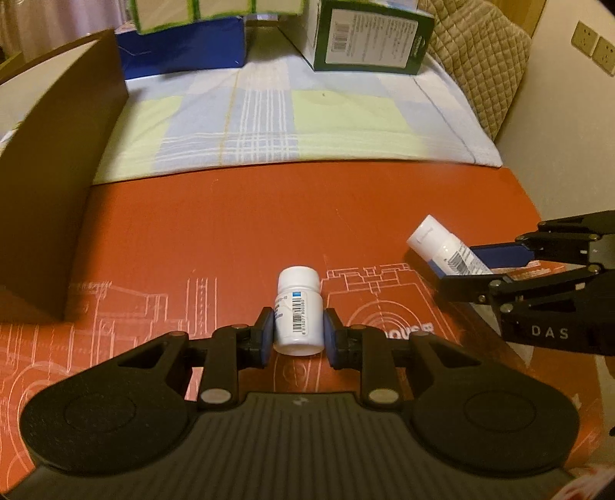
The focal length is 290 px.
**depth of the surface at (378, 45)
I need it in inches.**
14.3 in

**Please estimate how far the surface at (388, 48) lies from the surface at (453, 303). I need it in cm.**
40.0 cm

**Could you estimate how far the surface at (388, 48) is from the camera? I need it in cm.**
37.0 cm

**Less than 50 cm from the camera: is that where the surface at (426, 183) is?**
Yep

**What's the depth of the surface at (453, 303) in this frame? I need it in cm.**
20.5 cm

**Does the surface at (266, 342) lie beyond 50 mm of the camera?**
Yep

